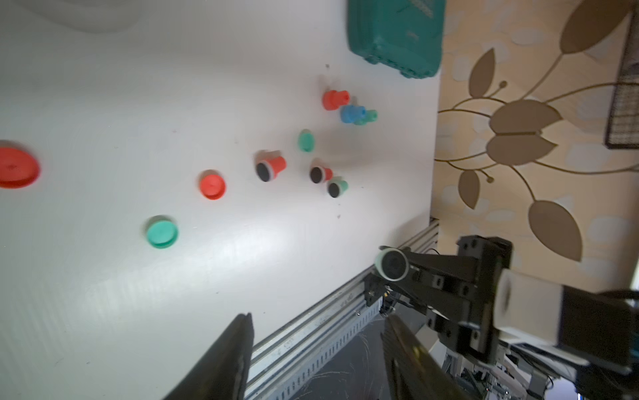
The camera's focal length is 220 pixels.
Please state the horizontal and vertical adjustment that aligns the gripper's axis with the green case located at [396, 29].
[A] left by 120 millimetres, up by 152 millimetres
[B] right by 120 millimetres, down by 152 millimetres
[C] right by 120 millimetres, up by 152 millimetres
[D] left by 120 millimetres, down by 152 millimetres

[C]

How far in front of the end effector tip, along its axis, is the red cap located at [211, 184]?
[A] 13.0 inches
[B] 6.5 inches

[B]

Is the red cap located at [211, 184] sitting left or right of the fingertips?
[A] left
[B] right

[A]

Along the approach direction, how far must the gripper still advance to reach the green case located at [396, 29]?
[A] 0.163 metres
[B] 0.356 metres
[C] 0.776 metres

[B]

